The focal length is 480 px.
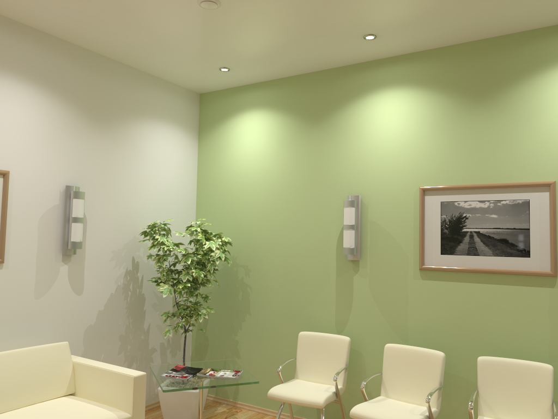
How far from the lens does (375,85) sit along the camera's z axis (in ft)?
14.3

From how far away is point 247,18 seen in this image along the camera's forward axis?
3616 millimetres

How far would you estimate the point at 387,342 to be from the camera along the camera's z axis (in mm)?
4142

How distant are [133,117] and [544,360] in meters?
4.07

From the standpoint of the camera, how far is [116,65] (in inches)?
179

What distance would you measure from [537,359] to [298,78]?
3.20m

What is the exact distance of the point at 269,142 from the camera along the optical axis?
495 cm

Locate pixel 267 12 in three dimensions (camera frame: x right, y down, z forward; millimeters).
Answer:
(-81, -1433, 3515)

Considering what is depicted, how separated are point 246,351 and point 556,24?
12.9ft

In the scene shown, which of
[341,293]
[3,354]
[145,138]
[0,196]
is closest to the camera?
[3,354]

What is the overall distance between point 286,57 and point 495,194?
213cm

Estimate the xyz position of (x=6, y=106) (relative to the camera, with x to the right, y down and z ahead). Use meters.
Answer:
(-2.07, -0.78, 3.68)

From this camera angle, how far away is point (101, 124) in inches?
173

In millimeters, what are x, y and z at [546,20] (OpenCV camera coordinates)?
(1961, -1385, 3545)

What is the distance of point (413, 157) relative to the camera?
4129mm

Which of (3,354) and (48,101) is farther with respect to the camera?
(48,101)

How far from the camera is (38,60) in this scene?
389 cm

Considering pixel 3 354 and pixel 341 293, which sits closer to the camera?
pixel 3 354

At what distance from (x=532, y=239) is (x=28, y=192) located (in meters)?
3.88

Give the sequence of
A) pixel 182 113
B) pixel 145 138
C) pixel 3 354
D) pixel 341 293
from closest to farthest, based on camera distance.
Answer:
pixel 3 354, pixel 341 293, pixel 145 138, pixel 182 113

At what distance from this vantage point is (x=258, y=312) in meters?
4.88

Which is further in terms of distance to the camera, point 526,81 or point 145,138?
point 145,138

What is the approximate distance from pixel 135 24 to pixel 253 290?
2.69 m
